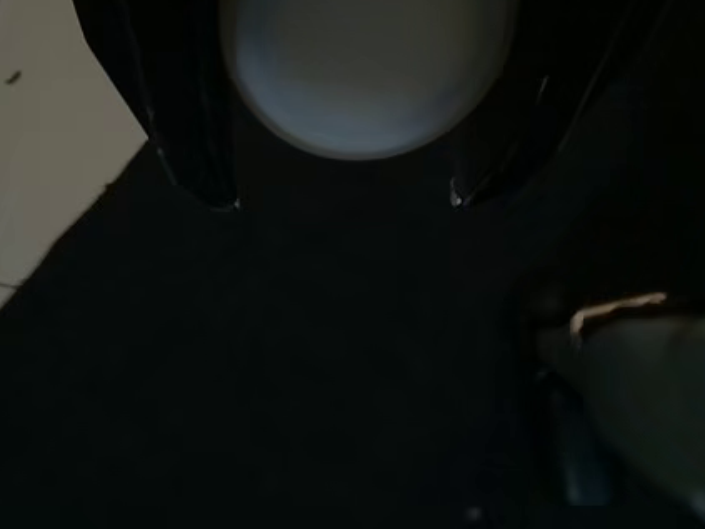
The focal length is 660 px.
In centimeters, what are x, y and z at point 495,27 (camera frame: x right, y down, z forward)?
(1.7, -2.8, 8.0)

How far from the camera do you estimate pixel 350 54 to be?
0.266 ft

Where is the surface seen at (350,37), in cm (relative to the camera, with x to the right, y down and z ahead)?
(0.0, -2.7, 8.0)

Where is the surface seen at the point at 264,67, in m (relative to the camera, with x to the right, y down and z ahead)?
(-0.011, -0.024, 0.081)

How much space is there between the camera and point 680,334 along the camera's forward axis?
303mm

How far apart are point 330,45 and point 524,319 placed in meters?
0.57

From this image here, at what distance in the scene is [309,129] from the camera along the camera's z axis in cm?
8.5

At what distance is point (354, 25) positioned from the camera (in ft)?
0.26

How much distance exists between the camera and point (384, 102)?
8.5 cm

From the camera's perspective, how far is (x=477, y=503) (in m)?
0.60

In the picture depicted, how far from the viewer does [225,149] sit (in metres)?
0.09

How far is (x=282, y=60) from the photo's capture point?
0.263ft

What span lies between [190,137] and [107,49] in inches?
0.65

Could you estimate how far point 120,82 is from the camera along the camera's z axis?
0.248 ft
